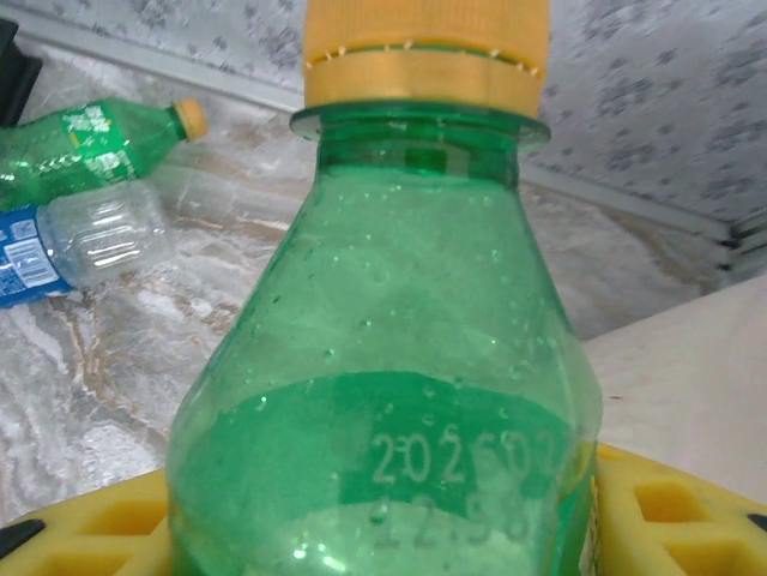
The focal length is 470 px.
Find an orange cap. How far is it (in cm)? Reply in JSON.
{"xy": [189, 113], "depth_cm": 36.2}
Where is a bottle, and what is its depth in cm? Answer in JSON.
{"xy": [392, 414], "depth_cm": 5.2}
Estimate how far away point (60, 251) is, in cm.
30.3
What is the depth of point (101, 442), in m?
0.328
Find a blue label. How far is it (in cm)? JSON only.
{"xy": [30, 276], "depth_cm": 29.8}
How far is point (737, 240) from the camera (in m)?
0.532
